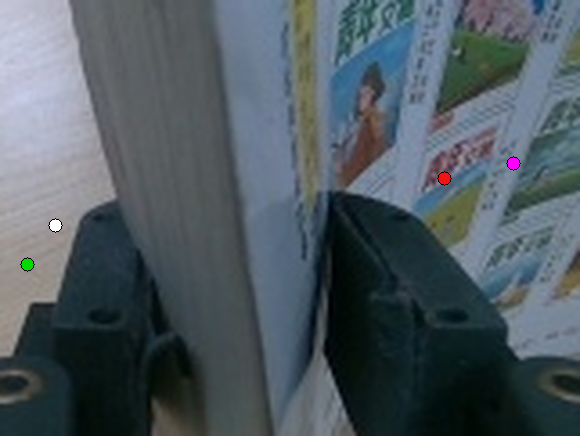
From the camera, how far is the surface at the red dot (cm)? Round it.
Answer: 15
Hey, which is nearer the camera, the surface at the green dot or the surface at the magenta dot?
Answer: surface at the magenta dot
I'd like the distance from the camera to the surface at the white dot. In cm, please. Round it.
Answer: 24
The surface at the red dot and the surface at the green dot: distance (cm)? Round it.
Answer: 13
